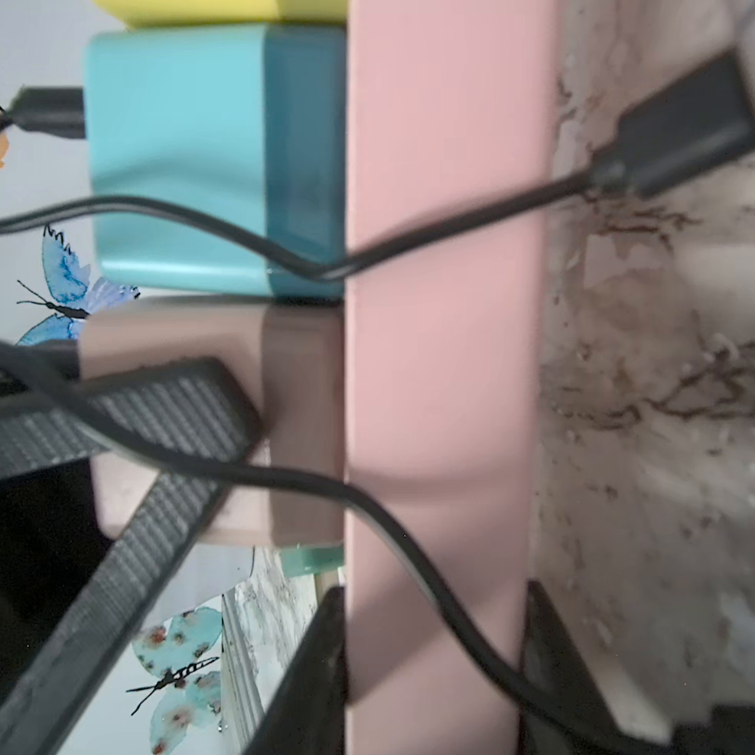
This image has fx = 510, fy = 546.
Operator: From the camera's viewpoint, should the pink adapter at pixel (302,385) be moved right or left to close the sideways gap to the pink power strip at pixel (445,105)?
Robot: Right
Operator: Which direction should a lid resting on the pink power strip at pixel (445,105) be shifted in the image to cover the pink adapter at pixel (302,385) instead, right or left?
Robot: Left
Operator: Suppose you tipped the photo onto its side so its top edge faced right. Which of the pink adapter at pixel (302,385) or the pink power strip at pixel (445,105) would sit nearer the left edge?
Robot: The pink adapter
